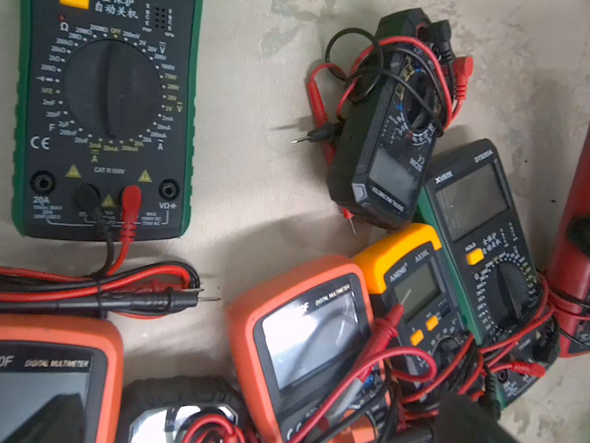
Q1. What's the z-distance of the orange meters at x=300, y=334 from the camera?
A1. Approximately 19.0 cm.

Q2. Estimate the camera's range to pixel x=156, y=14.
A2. About 17.5 cm.

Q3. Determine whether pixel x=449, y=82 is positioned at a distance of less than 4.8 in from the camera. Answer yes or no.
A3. no

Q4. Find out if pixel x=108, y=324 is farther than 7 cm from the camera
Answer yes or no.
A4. yes

